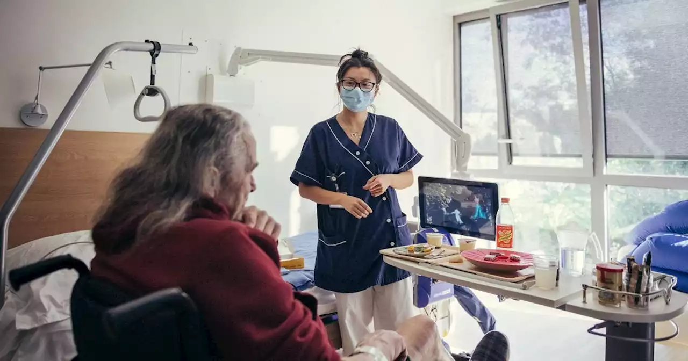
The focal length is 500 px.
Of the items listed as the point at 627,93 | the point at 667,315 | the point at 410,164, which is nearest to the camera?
the point at 667,315

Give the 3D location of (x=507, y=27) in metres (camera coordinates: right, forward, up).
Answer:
(1.23, 3.75, 1.15)

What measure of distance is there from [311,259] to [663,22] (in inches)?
104

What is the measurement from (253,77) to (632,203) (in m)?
2.60

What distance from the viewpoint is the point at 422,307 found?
2090 millimetres

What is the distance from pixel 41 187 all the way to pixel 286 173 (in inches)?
48.9

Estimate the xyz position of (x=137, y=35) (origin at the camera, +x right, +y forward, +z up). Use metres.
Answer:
(-0.96, 2.31, 0.68)

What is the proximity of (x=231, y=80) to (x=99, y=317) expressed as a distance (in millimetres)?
1938

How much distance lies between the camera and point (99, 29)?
2.20 meters

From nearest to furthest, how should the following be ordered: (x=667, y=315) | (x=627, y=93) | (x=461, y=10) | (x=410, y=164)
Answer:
1. (x=667, y=315)
2. (x=410, y=164)
3. (x=627, y=93)
4. (x=461, y=10)

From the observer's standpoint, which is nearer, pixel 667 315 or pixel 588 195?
pixel 667 315

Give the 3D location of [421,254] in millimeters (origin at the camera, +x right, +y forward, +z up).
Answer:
(260, 1677, -251)

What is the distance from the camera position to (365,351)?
103 centimetres

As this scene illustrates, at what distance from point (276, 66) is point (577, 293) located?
79.6 inches

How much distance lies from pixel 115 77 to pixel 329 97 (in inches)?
52.9

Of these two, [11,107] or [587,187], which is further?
[587,187]

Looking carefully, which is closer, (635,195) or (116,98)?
(116,98)

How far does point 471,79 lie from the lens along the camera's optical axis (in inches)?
160

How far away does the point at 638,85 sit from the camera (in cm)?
322

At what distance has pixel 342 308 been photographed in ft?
5.85

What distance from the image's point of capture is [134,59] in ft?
7.51

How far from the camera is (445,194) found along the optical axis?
1.97 meters

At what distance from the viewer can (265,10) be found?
9.12ft
